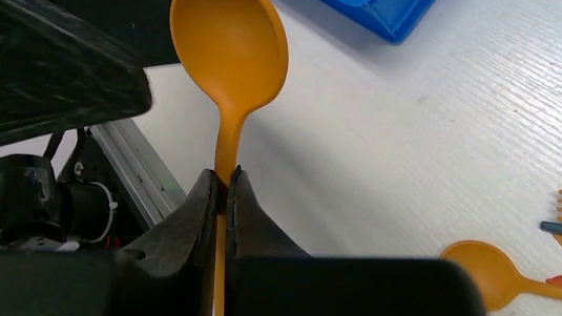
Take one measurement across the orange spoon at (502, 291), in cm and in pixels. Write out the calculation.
Actual size ≈ 2.9 cm
Opposite edges: (493, 310), (515, 268)
Apparent size = √((515 - 493)² + (310 - 268)²) = 47 px
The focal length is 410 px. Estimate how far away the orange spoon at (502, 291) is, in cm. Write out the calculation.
Depth = focal length × actual size / apparent size = 410 × 2.9 / 47 = 25.3 cm
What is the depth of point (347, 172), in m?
0.314
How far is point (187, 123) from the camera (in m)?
0.419
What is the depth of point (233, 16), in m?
0.125
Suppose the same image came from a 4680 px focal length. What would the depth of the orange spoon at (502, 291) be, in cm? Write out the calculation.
Depth = focal length × actual size / apparent size = 4680 × 2.9 / 47 = 288.8 cm
